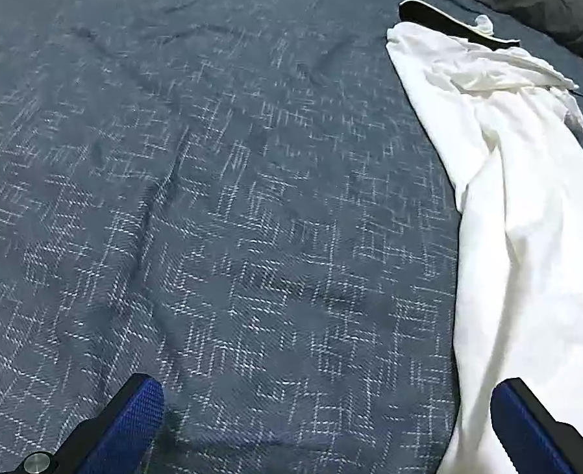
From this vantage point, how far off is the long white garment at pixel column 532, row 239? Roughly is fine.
21 cm.

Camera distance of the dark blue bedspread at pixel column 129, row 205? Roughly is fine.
19 cm.

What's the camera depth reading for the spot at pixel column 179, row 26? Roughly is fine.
30 cm.

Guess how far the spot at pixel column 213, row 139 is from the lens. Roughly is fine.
23 cm.

